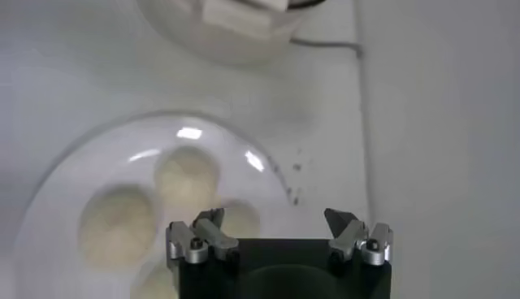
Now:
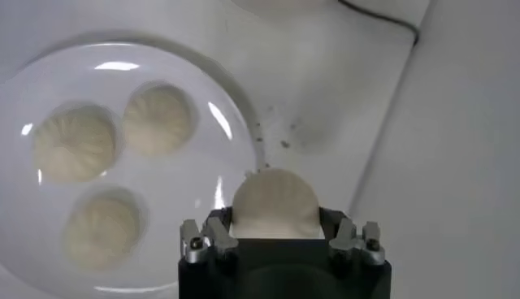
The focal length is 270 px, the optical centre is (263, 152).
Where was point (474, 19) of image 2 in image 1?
[396, 26]
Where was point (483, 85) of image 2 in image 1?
[430, 65]
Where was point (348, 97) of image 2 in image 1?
[330, 111]
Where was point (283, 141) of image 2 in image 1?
[295, 165]
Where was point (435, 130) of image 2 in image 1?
[410, 110]
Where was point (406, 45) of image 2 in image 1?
[354, 59]
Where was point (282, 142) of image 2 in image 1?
[294, 166]
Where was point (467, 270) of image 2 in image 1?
[498, 199]
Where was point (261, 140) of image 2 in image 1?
[277, 168]
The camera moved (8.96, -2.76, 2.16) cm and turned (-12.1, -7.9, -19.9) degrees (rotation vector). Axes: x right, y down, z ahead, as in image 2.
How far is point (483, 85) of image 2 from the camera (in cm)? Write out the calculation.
Same point in image 1: (430, 65)
Lens distortion: small
Without the rotation = (430, 65) rotated by (12.1, 7.9, 19.9) degrees = (538, 68)
Shift in x = 538 - 483 = 55 px
Pixels from centre = 538 - 263 = 275 px
Depth = (focal length × move right - pixels from centre × move ahead) / shift = (270 × 8.96 - 275 × 2.16) / 55 = (2419.2 - 594) / 55 = 1825.2 / 55 = 33.2 cm
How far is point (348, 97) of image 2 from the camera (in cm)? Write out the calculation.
Same point in image 1: (330, 111)
Lens distortion: small
Without the rotation = (330, 111) rotated by (12.1, 7.9, 19.9) degrees = (397, 83)
Shift in x = 397 - 348 = 49 px
Pixels from centre = 397 - 263 = 134 px
Depth = (focal length × move right - pixels from centre × move ahead) / shift = (270 × 8.96 - 134 × 2.16) / 49 = (2419.2 - 289.44) / 49 = 2129.76 / 49 = 43.5 cm
